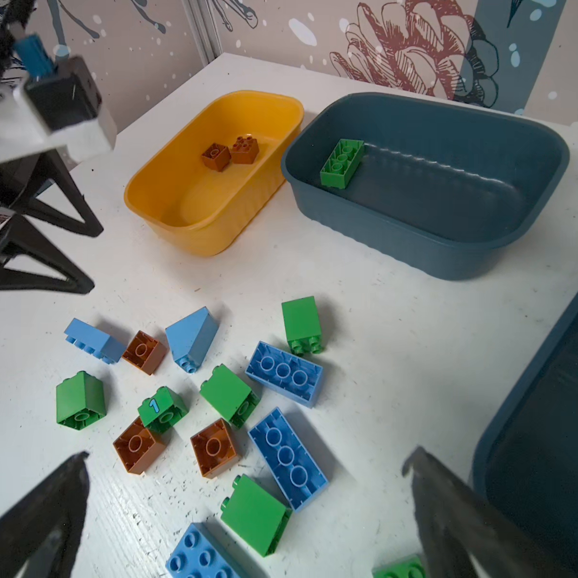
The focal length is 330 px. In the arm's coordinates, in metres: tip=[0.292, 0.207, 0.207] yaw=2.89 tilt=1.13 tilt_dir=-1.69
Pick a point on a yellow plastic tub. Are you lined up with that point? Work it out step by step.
Yellow plastic tub: at (196, 203)
Spot straight below the gripper: (313, 513)
Gap right in the image ≈ -0.125 m
Gap up in the image ≈ 0.353 m
Image right, in the arm's axes = (cos(yaw), sin(yaw)) = (cos(2.89), sin(2.89)) = (-0.969, 0.249)
Image up, in the arm's axes = (-sin(yaw), cos(yaw)) = (-0.249, -0.969)
Move = gap right × image right + gap up × image up = -0.125 × (-0.969, 0.249) + 0.353 × (-0.249, -0.969) = (0.033, -0.373) m
Goal = tip + move = (0.292, 0.207) + (0.033, -0.373) = (0.325, -0.166) m
Length of the move = √(0.033² + (-0.373)²) = 0.374 m
Lined up (within 0.02 m)? 0.374 ≥ 0.02, so no
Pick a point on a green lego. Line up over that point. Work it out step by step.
Green lego: at (254, 514)
Spot straight below the gripper: (313, 513)
Gap right in the image ≈ -0.039 m
Gap up in the image ≈ -0.002 m
Image right, in the arm's axes = (cos(yaw), sin(yaw)) = (cos(2.89), sin(2.89)) = (-0.969, 0.249)
Image up, in the arm's axes = (-sin(yaw), cos(yaw)) = (-0.249, -0.969)
Move = gap right × image right + gap up × image up = -0.039 × (-0.969, 0.249) + (-0.002) × (-0.249, -0.969) = (0.038, -0.008) m
Goal = tip + move = (0.292, 0.207) + (0.038, -0.008) = (0.330, 0.199) m
Length of the move = √(0.038² + (-0.008)²) = 0.039 m
Lined up already (within 0.02 m)? 0.039 ≥ 0.02, so no
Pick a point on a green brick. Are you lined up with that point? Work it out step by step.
Green brick: at (228, 394)
Spot straight below the gripper: (313, 513)
Gap right in the image ≈ -0.060 m
Gap up in the image ≈ 0.080 m
Image right, in the arm's axes = (cos(yaw), sin(yaw)) = (cos(2.89), sin(2.89)) = (-0.969, 0.249)
Image up, in the arm's axes = (-sin(yaw), cos(yaw)) = (-0.249, -0.969)
Move = gap right × image right + gap up × image up = -0.060 × (-0.969, 0.249) + 0.080 × (-0.249, -0.969) = (0.038, -0.092) m
Goal = tip + move = (0.292, 0.207) + (0.038, -0.092) = (0.330, 0.115) m
Length of the move = √(0.038² + (-0.092)²) = 0.100 m
Lined up (within 0.02 m)? 0.100 ≥ 0.02, so no
